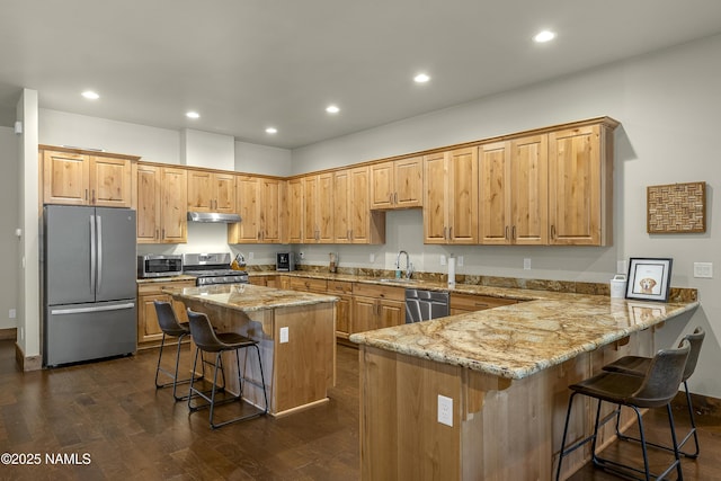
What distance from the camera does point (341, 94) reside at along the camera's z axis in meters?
4.91

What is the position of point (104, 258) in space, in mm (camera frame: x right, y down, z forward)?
(-2986, 210, 5082)

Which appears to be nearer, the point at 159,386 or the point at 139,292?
the point at 159,386

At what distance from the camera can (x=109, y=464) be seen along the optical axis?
107 inches

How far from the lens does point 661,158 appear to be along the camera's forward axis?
147 inches

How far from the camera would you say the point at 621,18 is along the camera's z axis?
3.21 m

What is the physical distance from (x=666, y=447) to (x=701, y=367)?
1.20 m

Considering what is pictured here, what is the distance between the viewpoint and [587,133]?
3.88 m

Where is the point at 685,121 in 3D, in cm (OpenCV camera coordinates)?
(270, -99, 362)

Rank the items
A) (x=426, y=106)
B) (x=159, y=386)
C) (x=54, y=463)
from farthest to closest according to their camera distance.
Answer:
(x=426, y=106) → (x=159, y=386) → (x=54, y=463)

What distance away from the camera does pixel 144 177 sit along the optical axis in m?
5.90

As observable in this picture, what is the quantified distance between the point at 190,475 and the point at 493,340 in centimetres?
195

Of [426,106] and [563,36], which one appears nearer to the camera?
[563,36]

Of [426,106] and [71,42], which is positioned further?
[426,106]

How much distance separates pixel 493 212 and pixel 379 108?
1994 millimetres

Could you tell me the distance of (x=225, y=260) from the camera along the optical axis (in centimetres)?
690

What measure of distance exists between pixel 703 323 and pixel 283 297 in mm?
3441

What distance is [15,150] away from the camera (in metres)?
6.25

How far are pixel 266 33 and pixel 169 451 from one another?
3.14 m

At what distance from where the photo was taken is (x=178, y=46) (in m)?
3.70

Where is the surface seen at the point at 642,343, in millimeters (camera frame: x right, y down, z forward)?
(2235, 812, 3455)

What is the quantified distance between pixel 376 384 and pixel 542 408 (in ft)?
3.13

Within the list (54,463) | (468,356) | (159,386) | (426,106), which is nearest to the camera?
(468,356)
